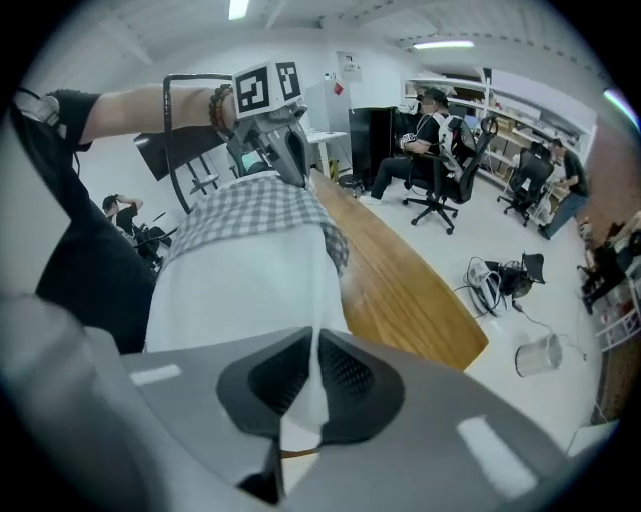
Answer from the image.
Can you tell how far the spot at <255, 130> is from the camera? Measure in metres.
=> 0.158
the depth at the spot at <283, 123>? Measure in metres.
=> 0.175
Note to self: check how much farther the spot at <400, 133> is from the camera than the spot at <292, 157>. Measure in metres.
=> 1.282
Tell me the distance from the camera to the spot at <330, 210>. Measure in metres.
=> 0.554
